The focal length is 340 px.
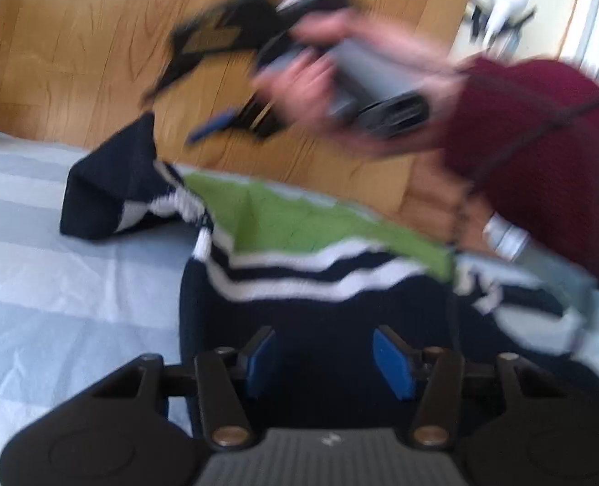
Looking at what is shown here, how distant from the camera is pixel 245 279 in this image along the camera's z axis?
22.3 cm

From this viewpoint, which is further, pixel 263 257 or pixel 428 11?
pixel 428 11

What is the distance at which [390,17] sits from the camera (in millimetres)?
439

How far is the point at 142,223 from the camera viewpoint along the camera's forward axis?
256 mm

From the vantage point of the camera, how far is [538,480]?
0.119 ft

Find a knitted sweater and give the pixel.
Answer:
[313,261]

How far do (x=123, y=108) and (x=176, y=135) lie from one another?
0.092 metres

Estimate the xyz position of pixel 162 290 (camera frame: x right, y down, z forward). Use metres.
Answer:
(-0.087, 0.029, 0.200)

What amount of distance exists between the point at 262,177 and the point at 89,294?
36.4 centimetres

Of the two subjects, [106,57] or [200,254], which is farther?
[106,57]

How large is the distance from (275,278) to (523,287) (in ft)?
1.350

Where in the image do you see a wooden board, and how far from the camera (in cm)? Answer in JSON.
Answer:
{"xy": [94, 34], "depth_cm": 33.7}

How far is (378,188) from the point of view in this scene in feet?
1.830

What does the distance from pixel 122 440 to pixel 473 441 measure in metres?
0.070

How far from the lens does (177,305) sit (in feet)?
0.637

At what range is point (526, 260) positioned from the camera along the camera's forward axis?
26.02 inches

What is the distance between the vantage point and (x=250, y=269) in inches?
9.31

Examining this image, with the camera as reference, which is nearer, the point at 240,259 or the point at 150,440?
the point at 150,440

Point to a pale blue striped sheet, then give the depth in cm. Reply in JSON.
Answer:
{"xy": [49, 289], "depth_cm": 15.7}

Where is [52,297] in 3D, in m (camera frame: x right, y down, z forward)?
(-0.143, 0.029, 0.154)
